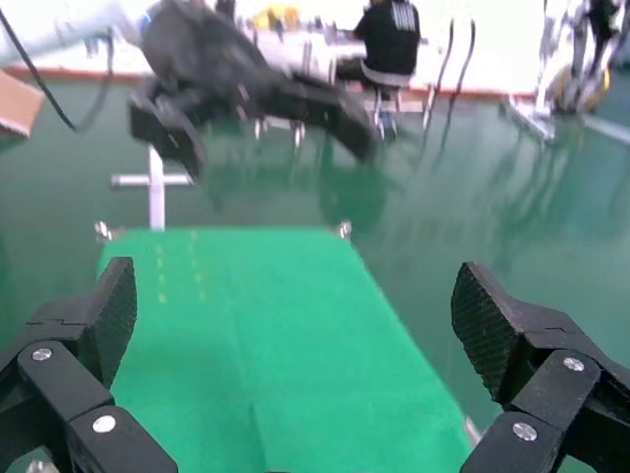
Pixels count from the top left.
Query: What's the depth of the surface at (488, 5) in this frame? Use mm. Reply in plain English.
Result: In this image, the depth of the surface at (488, 5) is roughly 4200 millimeters.
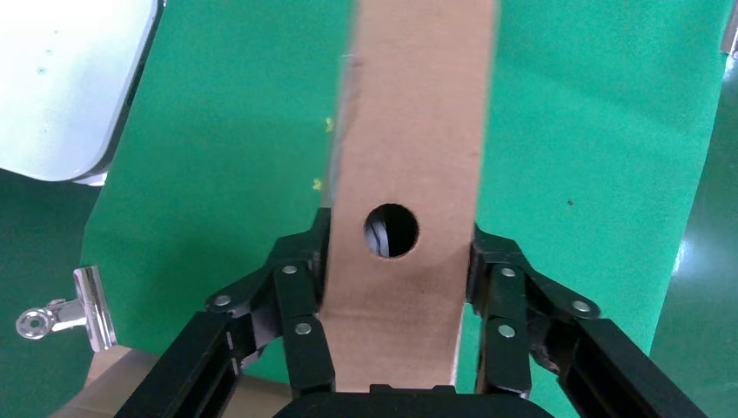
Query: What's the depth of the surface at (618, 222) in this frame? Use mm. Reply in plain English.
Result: In this image, the depth of the surface at (618, 222) is roughly 399 millimeters.
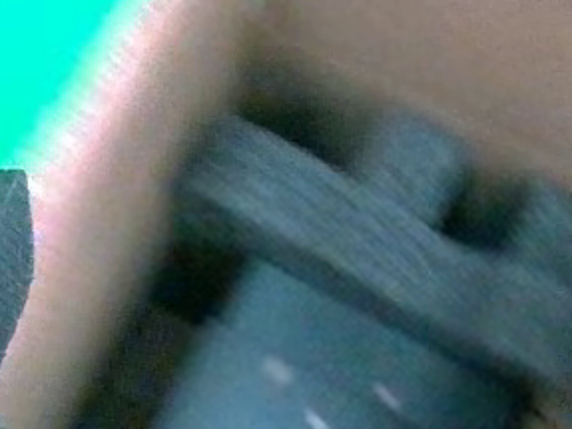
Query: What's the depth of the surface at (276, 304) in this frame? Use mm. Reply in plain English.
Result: In this image, the depth of the surface at (276, 304) is roughly 441 millimeters.
